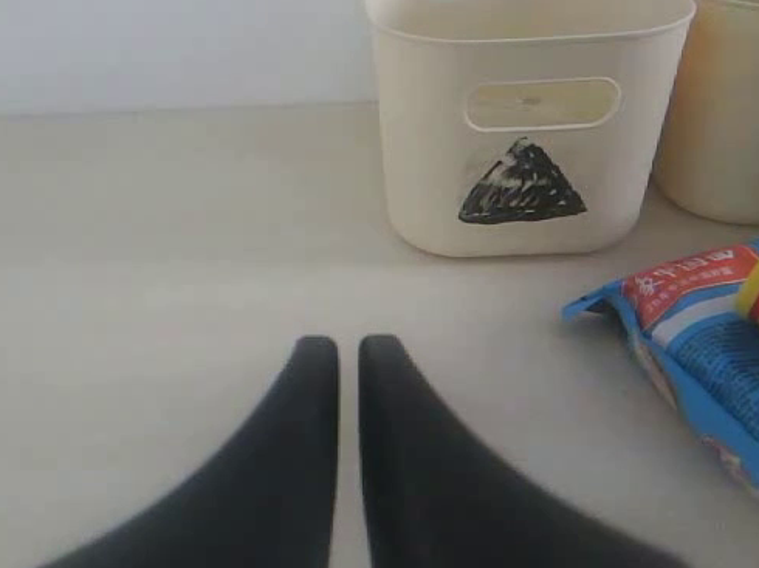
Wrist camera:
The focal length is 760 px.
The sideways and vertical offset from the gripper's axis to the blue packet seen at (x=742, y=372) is 15.5 cm right and 9.6 cm down.
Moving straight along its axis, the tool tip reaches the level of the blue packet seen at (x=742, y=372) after 16.5 cm.
